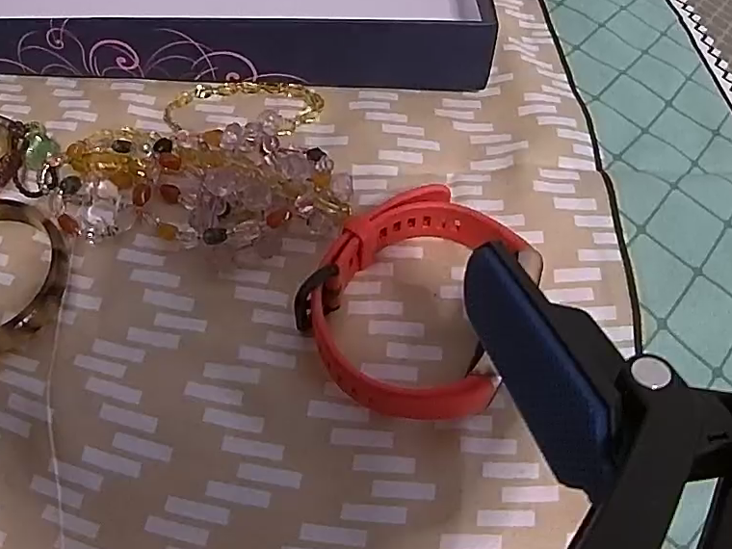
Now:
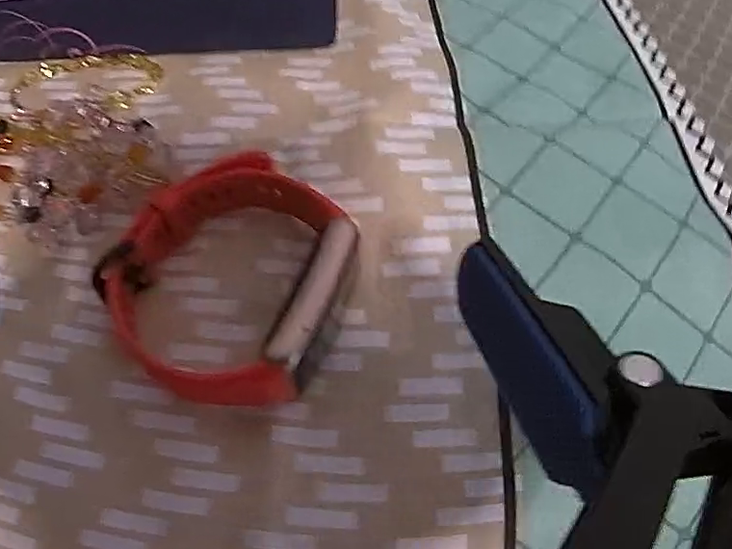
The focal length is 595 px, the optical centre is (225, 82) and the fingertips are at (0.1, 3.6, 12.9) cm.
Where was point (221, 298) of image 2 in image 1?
[407, 321]
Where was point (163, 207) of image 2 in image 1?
[360, 234]
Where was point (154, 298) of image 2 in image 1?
[343, 320]
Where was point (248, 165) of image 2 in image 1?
[435, 198]
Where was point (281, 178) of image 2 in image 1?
[468, 211]
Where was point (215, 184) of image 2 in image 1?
[404, 214]
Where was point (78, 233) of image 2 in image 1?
[259, 256]
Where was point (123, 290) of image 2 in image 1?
[321, 312]
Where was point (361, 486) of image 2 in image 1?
[537, 488]
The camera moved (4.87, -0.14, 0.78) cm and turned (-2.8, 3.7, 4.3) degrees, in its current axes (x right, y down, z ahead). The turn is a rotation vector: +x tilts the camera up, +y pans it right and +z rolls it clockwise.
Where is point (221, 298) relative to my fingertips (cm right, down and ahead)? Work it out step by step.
In image 1: (407, 321)
Lens distortion: too large to triangulate
Depth ≈ 15.6 cm
Right of the camera ≈ -0.1 cm
Down from the camera ≈ 5.9 cm
From the fingertips = (right, down, depth) − fingertips = (-0.1, 5.9, 15.6) − (0.1, 3.6, 12.9) = (-0.2, 2.3, 2.7) cm
Between the fingers? no
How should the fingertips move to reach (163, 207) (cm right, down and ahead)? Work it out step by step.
In image 1: (360, 234)
Lens distortion: small
With the camera's turn undone = (360, 234) rotated by (2.8, -3.7, -4.3) degrees = (329, 193)
Shift in x = 329 − 163 = 166 px
Pixels from centre = 329 − 225 = 104 px
Depth = (focal length × move right − pixels from centre × move ahead) ÷ shift = (595 × 4.87 − 104 × 0.78) ÷ 166 = (2897.65 − 81.12) ÷ 166 = 2816.53 ÷ 166 = 17.0 cm
Right of the camera = (x − centre x) × depth ÷ focal length = (163 − 225) × 17.0 ÷ 595 = -1.8 cm
Down from the camera = (y − centre y) × depth ÷ focal length = (207 − 82) × 17.0 ÷ 595 = 3.6 cm
From the fingertips = (right, down, depth) − fingertips = (-1.8, 3.6, 17.0) − (0.1, 3.6, 12.9) = (-1.9, 0.0, 4.1) cm
Between the fingers? no
